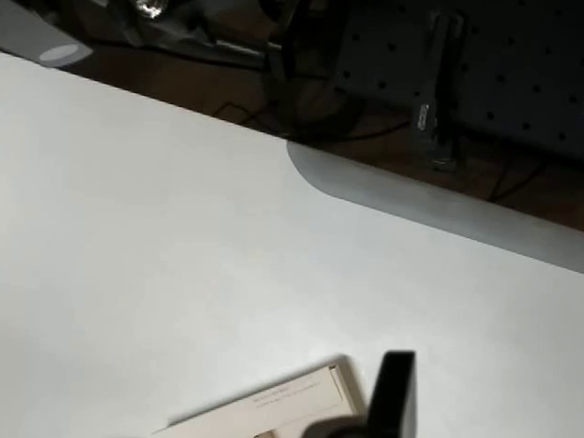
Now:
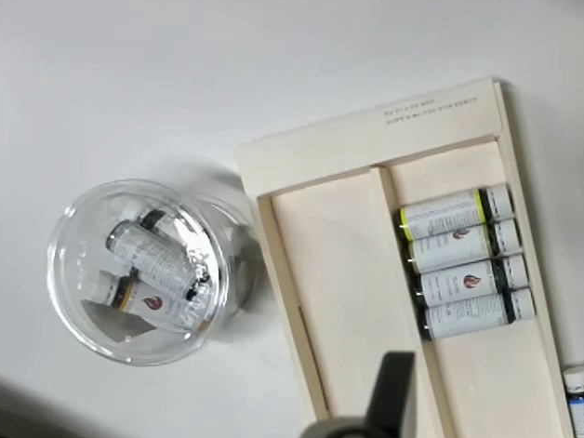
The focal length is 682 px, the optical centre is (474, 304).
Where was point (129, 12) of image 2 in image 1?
[61, 339]
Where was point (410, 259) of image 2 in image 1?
out of view
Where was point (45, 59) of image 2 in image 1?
[5, 379]
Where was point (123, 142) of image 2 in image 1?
[70, 431]
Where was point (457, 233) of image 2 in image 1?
out of view
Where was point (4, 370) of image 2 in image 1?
out of view
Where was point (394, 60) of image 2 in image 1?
[260, 351]
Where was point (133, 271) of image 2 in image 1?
out of view
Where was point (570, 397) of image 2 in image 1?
out of view
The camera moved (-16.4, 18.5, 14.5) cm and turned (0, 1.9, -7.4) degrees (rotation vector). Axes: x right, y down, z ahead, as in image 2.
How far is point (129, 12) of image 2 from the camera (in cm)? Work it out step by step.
Same point in image 1: (61, 339)
Lens distortion: small
Corrected for the turn = (61, 339) rotated by (0, -1.9, 7.4) degrees = (28, 284)
Disparity in y = 284 - 12 = 272 px
Pixels from centre = 284 - 304 = -20 px
Depth = (focal length × move down - pixels from centre × move ahead) / disparity = (682 × 18.5 - (-20) × 14.5) / 272 = (12617 - (-290)) / 272 = 12907 / 272 = 47.5 cm
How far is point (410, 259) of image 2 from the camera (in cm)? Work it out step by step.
Same point in image 1: out of view, so can't triangulate
Depth ≈ 47.7 cm
